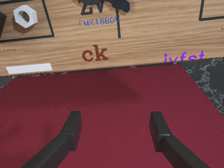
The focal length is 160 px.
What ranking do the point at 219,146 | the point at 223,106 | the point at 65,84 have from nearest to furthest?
the point at 219,146, the point at 65,84, the point at 223,106

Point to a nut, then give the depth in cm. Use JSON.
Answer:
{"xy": [21, 18], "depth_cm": 11.4}

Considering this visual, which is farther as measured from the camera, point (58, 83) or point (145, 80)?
point (58, 83)

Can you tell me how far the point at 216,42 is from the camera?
0.119 metres

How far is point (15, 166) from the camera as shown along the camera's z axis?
43.2 centimetres

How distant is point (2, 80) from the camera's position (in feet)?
3.194

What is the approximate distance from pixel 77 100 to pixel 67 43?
568 mm

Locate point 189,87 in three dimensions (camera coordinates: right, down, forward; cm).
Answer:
(32.4, 1.4, 66.2)

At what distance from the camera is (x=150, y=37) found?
12.0 centimetres

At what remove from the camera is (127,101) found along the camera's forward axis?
0.628 m

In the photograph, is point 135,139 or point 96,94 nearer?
point 135,139

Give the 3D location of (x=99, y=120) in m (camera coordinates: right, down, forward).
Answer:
(-0.046, 0.127, 0.552)

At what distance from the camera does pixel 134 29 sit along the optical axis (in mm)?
117

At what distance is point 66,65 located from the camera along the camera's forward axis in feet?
0.443

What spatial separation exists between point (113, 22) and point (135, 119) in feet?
1.504

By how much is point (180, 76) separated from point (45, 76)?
2.410 ft

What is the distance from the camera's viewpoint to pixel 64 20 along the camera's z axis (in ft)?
0.383

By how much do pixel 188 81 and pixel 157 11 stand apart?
664 mm
